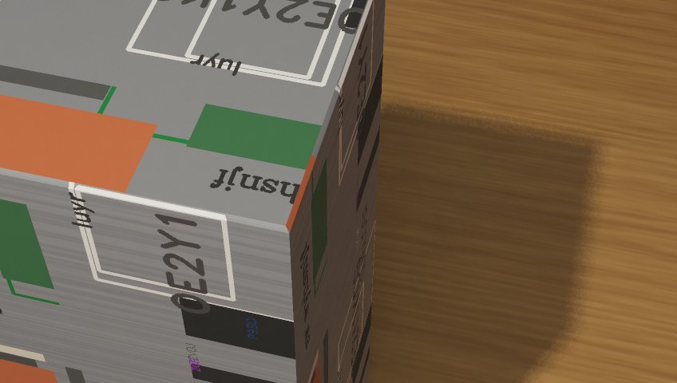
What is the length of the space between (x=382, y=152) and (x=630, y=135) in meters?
0.10

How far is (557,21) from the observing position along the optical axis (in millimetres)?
484

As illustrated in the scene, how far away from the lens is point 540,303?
390mm

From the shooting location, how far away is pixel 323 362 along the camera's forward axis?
244 mm

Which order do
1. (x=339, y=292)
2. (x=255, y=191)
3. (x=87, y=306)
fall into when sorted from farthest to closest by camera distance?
(x=339, y=292)
(x=87, y=306)
(x=255, y=191)

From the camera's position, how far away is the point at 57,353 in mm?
229

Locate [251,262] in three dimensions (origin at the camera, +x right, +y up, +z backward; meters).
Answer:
(-0.014, -0.012, -0.187)

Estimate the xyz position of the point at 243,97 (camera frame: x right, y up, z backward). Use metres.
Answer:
(-0.017, 0.016, -0.196)

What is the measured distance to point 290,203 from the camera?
0.593ft

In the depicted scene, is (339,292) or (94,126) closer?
(94,126)

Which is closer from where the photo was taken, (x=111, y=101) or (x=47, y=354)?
(x=111, y=101)

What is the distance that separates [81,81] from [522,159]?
0.26m

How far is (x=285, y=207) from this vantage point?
180 mm

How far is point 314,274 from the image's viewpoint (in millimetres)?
210

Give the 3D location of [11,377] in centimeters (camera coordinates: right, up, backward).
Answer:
(-7.1, -4.0, -24.3)

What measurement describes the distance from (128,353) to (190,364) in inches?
0.52

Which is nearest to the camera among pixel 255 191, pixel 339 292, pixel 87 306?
pixel 255 191

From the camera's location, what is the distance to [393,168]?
43.0 centimetres

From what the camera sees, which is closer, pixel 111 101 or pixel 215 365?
pixel 111 101

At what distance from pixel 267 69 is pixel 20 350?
83 millimetres

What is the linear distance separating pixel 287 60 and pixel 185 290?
1.77 inches

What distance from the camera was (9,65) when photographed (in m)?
0.20
